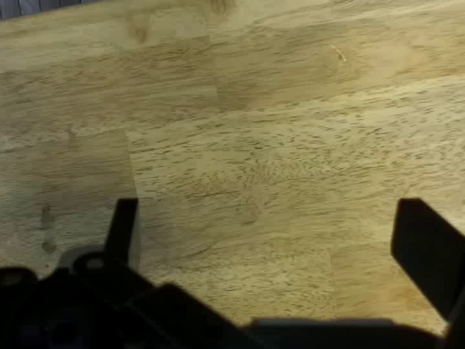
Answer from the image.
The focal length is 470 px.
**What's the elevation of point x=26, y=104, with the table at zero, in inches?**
approx. 0.0 in

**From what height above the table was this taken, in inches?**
approx. 15.5 in

